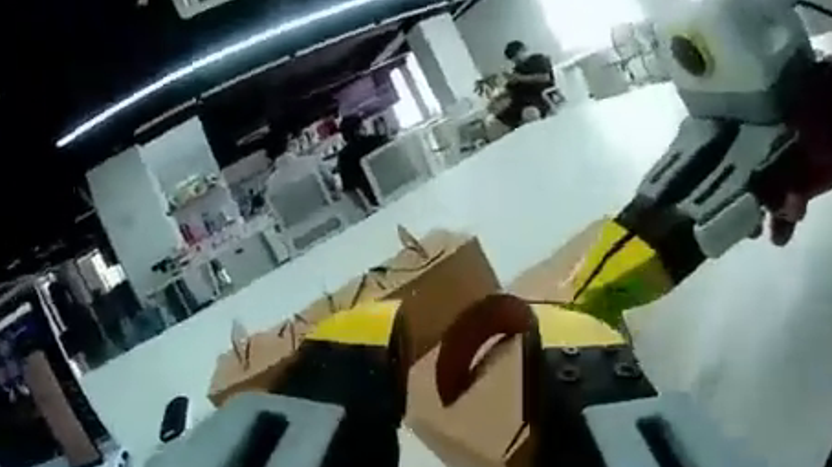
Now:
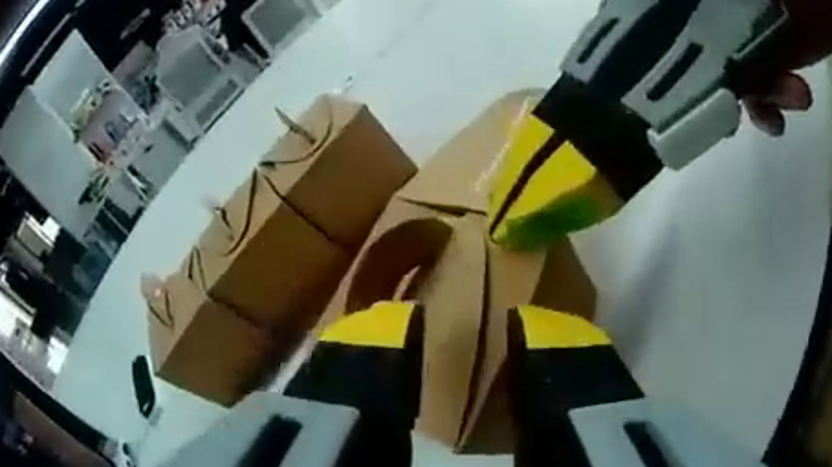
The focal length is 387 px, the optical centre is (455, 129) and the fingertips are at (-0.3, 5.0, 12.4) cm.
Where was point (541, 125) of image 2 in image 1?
[619, 228]
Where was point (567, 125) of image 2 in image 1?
[637, 226]
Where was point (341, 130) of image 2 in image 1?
[452, 252]
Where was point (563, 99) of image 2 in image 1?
[636, 210]
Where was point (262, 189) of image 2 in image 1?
[370, 286]
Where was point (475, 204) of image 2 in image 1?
[557, 297]
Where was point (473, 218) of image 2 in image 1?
[551, 305]
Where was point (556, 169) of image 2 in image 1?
[626, 254]
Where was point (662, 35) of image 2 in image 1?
[711, 161]
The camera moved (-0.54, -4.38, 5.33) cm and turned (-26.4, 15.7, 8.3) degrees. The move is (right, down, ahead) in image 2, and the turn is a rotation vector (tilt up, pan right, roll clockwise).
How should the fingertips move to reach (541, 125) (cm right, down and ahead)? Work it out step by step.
Same point in image 1: (619, 228)
Lens distortion: too large to triangulate
Estimated depth ≈ 15.0 cm
Right of the camera = (x − centre x) × depth ÷ focal length = (541 − 455) × 15.0 ÷ 387 = 3.3 cm
Down from the camera = (y − centre y) × depth ÷ focal length = (125 − 129) × 15.0 ÷ 387 = -0.2 cm
Offset = (right, down, depth) − fingertips = (3.3, -0.2, 15.0) − (-0.3, 5.0, 12.4) = (3.6, -5.2, 2.6) cm
Between the fingers? no
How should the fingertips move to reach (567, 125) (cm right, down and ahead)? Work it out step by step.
Same point in image 1: (637, 226)
Lens distortion: too large to triangulate
Estimated depth ≈ 14.0 cm
Right of the camera = (x − centre x) × depth ÷ focal length = (567 − 455) × 14.0 ÷ 387 = 4.1 cm
Down from the camera = (y − centre y) × depth ÷ focal length = (125 − 129) × 14.0 ÷ 387 = -0.1 cm
Offset = (right, down, depth) − fingertips = (4.1, -0.1, 14.0) − (-0.3, 5.0, 12.4) = (4.4, -5.1, 1.6) cm
Between the fingers? no
